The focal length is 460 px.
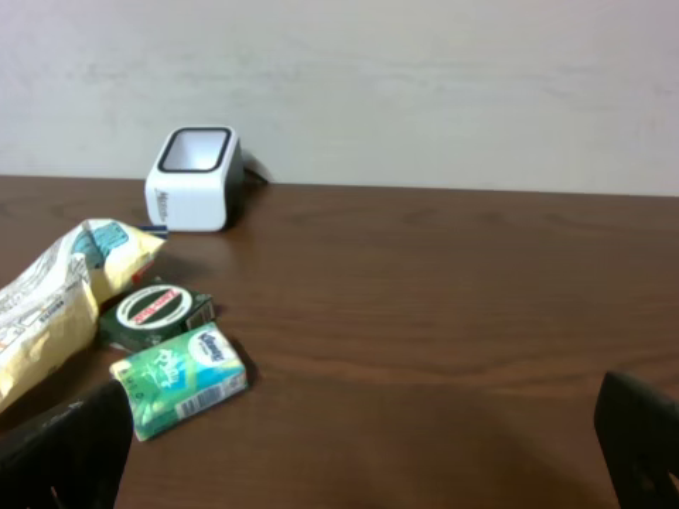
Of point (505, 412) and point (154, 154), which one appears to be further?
point (154, 154)

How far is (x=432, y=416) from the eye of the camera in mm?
291

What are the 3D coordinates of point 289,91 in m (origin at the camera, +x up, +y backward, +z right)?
(0.200, -0.562, -0.061)

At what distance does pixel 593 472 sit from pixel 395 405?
11.9 cm

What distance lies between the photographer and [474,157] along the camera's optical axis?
0.57 meters

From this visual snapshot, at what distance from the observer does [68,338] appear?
31.6cm

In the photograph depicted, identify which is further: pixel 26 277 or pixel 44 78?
pixel 44 78

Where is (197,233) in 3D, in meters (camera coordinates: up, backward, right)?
(0.023, -0.515, -0.157)

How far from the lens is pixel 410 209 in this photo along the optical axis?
542mm

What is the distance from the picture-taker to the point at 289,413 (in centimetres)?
29.8

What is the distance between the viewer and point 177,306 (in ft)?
1.17

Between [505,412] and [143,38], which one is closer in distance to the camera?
[505,412]

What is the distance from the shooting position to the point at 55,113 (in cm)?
63.0

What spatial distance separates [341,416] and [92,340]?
0.19 m

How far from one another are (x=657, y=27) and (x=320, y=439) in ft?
1.72

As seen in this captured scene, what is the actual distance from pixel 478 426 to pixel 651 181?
444 millimetres

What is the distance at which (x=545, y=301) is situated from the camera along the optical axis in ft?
1.26
